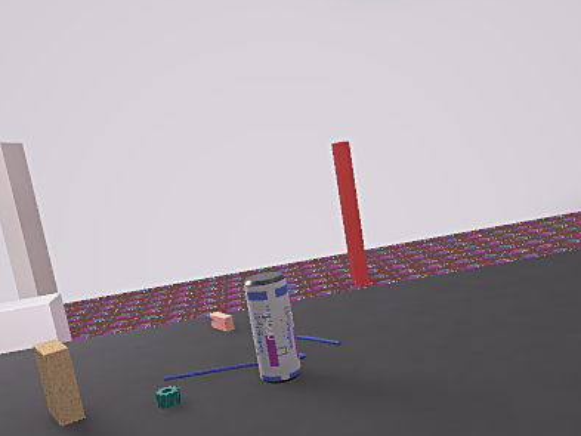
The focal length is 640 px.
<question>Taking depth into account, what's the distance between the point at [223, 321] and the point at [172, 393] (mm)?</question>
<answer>297 mm</answer>
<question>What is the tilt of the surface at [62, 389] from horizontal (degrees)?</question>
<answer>90°</answer>
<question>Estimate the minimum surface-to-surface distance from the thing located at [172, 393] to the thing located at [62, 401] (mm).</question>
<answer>92 mm</answer>
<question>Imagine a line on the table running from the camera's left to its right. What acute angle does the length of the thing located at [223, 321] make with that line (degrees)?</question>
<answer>55°</answer>
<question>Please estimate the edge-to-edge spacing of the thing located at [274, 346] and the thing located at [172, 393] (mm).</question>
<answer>104 mm</answer>
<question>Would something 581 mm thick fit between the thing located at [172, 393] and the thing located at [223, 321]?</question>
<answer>no</answer>
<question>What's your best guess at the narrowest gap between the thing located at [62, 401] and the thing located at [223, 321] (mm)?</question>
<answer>297 mm</answer>
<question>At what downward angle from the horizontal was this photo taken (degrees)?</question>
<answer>7°</answer>
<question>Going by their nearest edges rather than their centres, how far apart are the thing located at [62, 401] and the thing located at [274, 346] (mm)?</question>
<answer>224 mm</answer>
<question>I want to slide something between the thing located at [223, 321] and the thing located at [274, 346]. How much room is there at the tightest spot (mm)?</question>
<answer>237 mm</answer>
